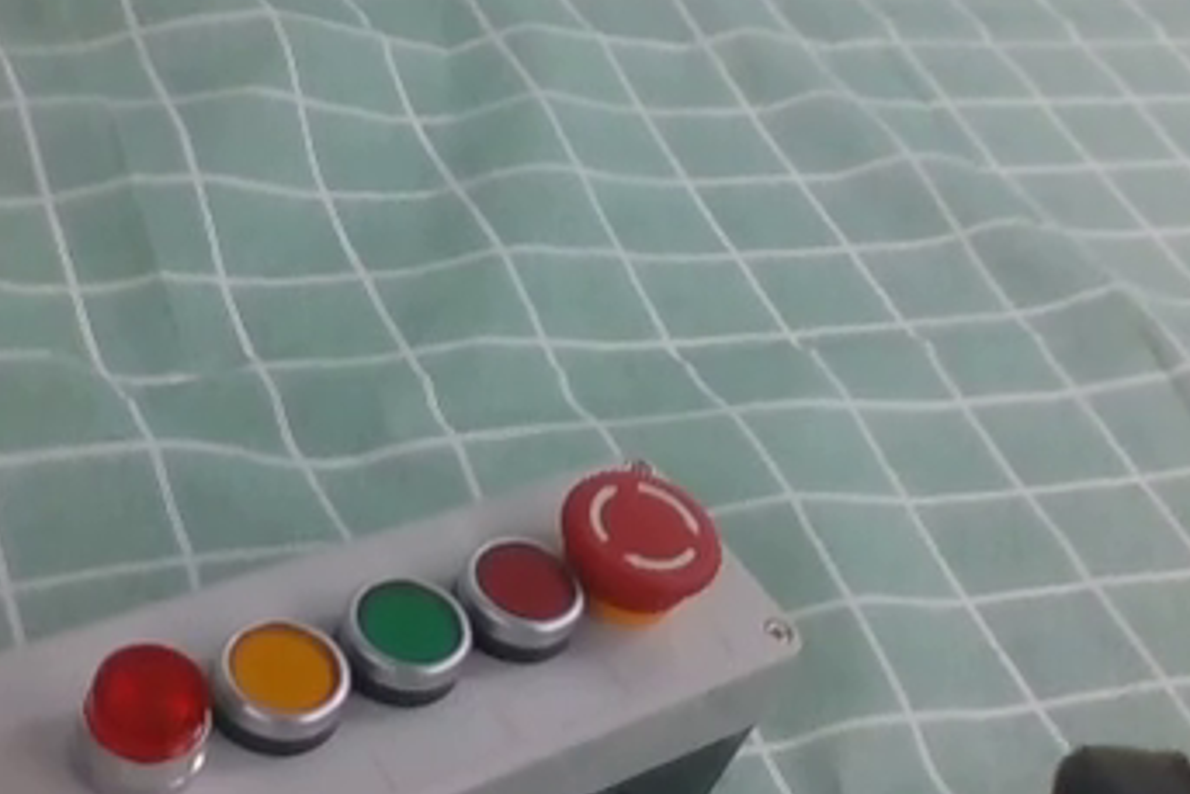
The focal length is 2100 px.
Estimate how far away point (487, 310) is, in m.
0.652
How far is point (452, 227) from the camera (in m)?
0.678
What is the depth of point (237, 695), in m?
0.430
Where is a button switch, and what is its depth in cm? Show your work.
Location: (404, 629)
Edge pixels: (346, 623), (464, 662)
Span in pixels = √((464 - 346)² + (662 - 623)²) = 124 px
Actual span ≈ 2.7 cm
Depth = focal length × actual span / span in pixels = 2100 × 2.7 / 124 = 45.7 cm
